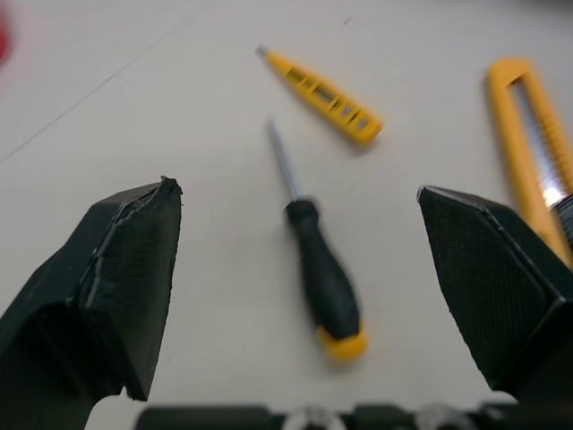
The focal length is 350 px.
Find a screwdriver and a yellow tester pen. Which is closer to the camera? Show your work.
Screwdriver: pixel (329, 293), depth ≈ 16.0 cm
Yellow tester pen: pixel (345, 112), depth ≈ 21.9 cm
Depths: 16.0 < 21.9
Answer: screwdriver
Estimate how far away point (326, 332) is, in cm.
15.6
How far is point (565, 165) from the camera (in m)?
0.167
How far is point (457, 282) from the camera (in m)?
0.080
